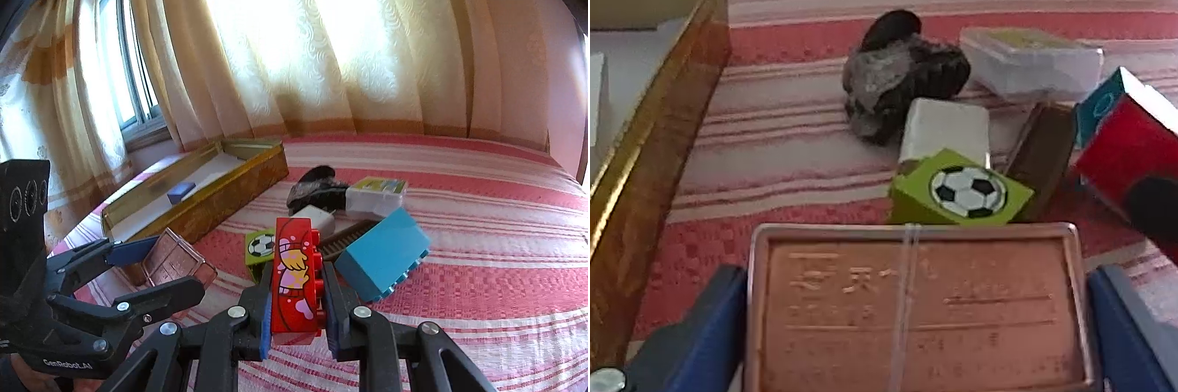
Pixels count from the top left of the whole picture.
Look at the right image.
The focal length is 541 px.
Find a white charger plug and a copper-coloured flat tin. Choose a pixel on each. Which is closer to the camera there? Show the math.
White charger plug: at (945, 131), depth ≈ 22.6 cm
Copper-coloured flat tin: at (917, 319), depth ≈ 10.4 cm
Depths: 10.4 < 22.6
Answer: copper-coloured flat tin
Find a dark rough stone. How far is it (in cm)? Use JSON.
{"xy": [903, 80], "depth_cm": 24.4}
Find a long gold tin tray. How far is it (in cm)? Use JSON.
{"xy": [643, 164], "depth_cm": 16.6}
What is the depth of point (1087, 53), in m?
0.251
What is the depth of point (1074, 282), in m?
0.111
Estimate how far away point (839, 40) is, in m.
0.329
